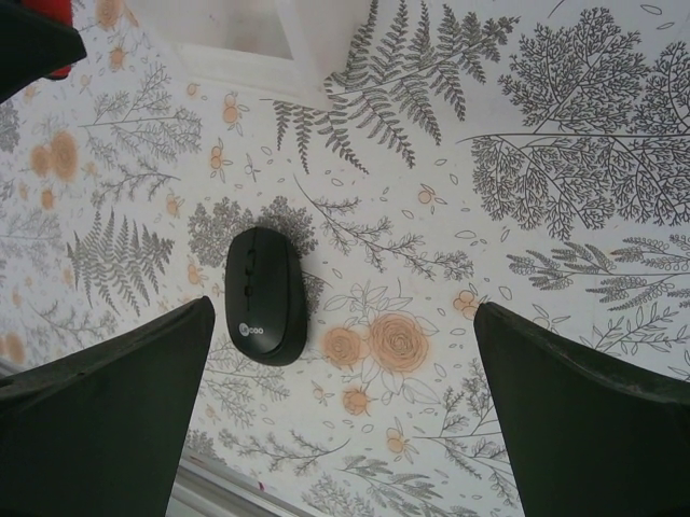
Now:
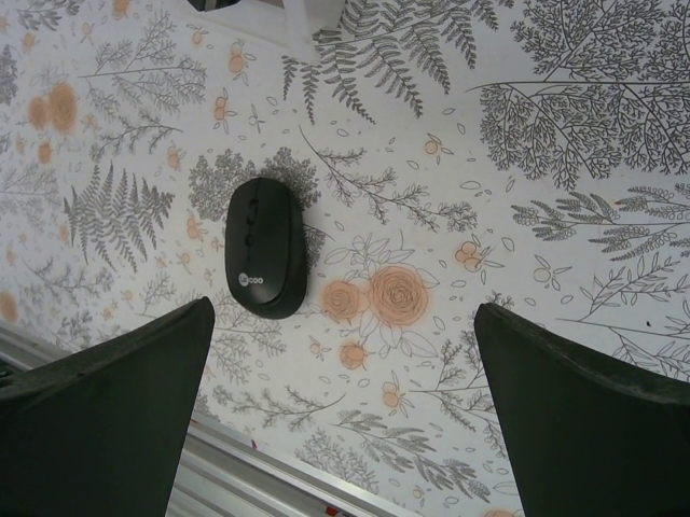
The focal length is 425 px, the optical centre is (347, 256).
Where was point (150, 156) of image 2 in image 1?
[149, 203]
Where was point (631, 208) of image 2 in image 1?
[626, 258]
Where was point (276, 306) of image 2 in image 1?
[278, 354]
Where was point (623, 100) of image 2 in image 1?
[613, 152]
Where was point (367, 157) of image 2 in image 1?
[361, 206]
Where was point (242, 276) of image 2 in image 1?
[242, 326]
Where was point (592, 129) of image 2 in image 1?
[584, 181]
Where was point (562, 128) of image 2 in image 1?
[554, 179]
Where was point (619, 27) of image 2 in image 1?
[605, 81]
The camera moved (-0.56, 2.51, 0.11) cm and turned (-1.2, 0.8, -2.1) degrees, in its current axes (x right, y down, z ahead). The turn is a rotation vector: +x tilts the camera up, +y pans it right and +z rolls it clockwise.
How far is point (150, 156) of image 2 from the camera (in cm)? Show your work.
Same point in image 1: (149, 203)
Lens distortion: small
Without the rotation = (149, 203) rotated by (1.2, -0.8, 2.1) degrees = (143, 186)
Disparity in y = 186 - 156 = 30 px
Pixels from centre = 186 - 256 = -70 px
Depth = (focal length * move down - pixels from centre * move ahead) / disparity = (425 * 2.51 - (-70) * 0.11) / 30 = (1066.75 - (-7.7)) / 30 = 1074.45 / 30 = 35.8 cm
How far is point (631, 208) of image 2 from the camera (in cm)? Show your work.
Same point in image 1: (626, 258)
Lens distortion: small
Without the rotation = (626, 258) rotated by (1.2, -0.8, 2.1) degrees = (617, 259)
Disparity in y = 259 - 208 = 51 px
Pixels from centre = 259 - 256 = 3 px
Depth = (focal length * move down - pixels from centre * move ahead) / disparity = (425 * 2.51 - 3 * 0.11) / 51 = (1066.75 - 0.33) / 51 = 1066.42 / 51 = 20.9 cm
